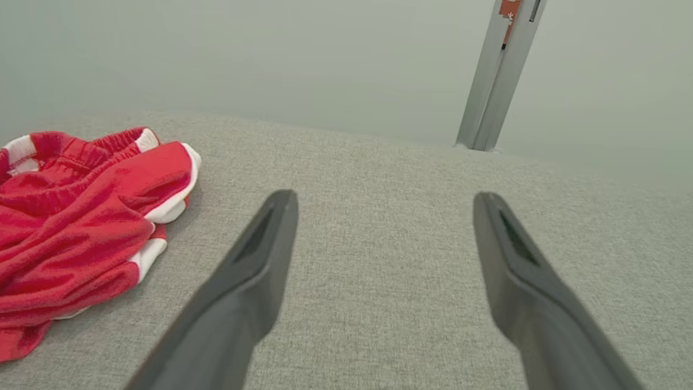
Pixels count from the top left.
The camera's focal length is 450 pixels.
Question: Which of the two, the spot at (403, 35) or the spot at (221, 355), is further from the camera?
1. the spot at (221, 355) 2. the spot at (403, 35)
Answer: 2. the spot at (403, 35)

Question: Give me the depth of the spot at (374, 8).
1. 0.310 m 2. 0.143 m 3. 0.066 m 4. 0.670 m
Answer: 4. 0.670 m

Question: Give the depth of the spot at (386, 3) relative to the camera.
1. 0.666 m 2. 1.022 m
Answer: 1. 0.666 m

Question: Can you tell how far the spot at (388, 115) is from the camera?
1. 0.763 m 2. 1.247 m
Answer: 1. 0.763 m

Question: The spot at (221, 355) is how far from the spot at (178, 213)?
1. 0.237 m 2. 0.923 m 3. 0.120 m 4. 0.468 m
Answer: 1. 0.237 m

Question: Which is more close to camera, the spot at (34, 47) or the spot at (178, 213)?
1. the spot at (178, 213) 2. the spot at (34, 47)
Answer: 1. the spot at (178, 213)

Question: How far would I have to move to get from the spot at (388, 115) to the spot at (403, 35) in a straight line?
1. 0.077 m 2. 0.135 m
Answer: 2. 0.135 m

